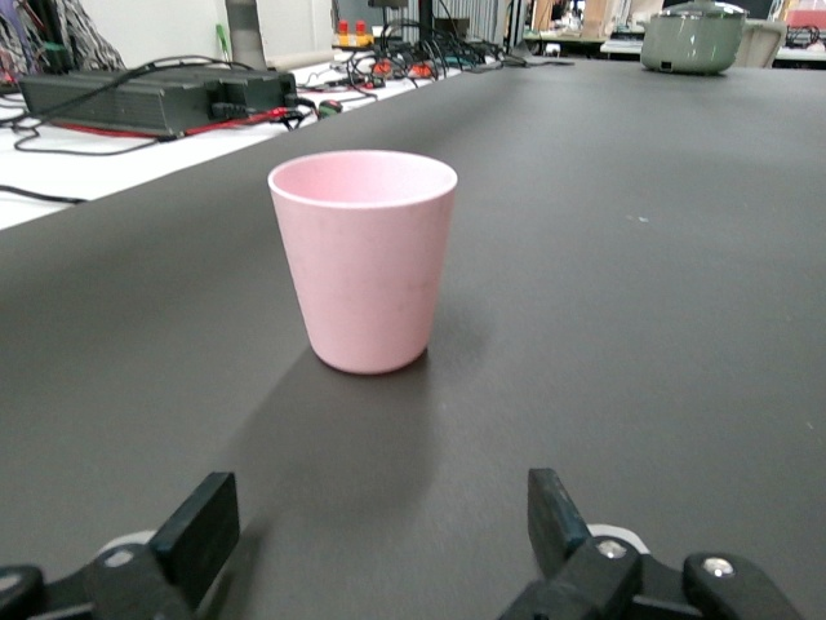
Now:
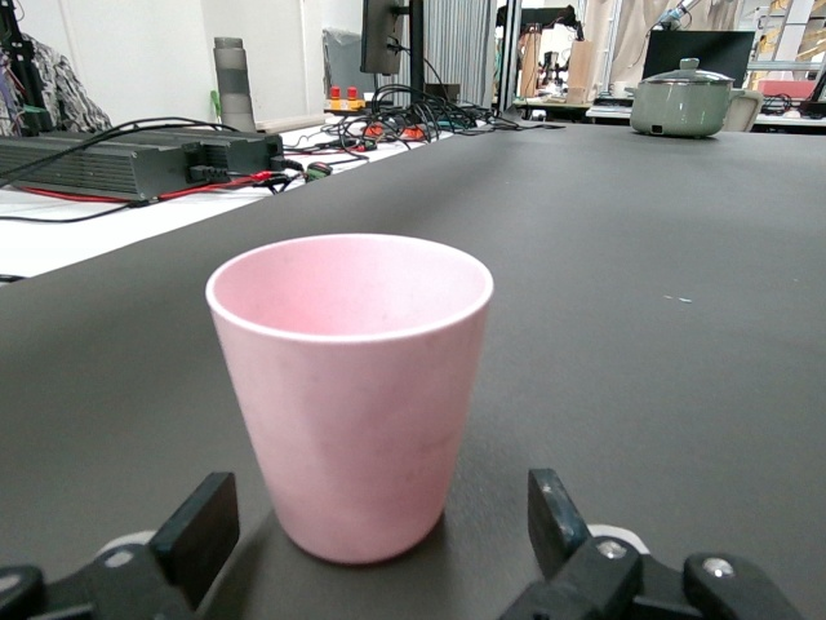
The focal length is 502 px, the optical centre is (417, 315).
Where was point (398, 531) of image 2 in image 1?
[394, 351]
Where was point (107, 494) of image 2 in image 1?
[192, 337]
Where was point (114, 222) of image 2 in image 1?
[149, 155]
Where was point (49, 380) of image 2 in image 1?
[131, 271]
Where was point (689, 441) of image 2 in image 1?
[615, 313]
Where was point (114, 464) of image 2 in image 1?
[192, 321]
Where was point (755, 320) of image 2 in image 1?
[698, 235]
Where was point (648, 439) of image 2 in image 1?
[584, 311]
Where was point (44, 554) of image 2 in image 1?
[159, 367]
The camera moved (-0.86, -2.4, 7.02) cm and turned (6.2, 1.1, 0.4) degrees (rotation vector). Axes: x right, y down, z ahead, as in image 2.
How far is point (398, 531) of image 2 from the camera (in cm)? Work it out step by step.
Match in image 1: (394, 351)
Lens distortion: small
Corrected for the turn = (394, 351) rotated by (-6.2, -1.1, -0.4) degrees = (384, 407)
Shift in y = 407 − 531 = -124 px
Pixels from centre = 407 − 315 = 92 px
Depth = (focal length × move down − pixels from centre × move ahead) / shift = (502 × (-2.4) − 92 × 7.02) / (-124) = (-1204.8 − 645.84) / (-124) = -1850.64 / (-124) = 14.9 cm
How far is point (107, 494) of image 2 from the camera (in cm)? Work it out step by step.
Match in image 1: (192, 337)
Lens distortion: small
Corrected for the turn = (192, 337) rotated by (-6.2, -1.1, -0.4) degrees = (178, 394)
Shift in y = 394 − 494 = -100 px
Pixels from centre = 394 − 315 = 79 px
Depth = (focal length × move down − pixels from centre × move ahead) / shift = (502 × (-2.4) − 79 × 7.02) / (-100) = (-1204.8 − 554.58) / (-100) = -1759.38 / (-100) = 17.6 cm
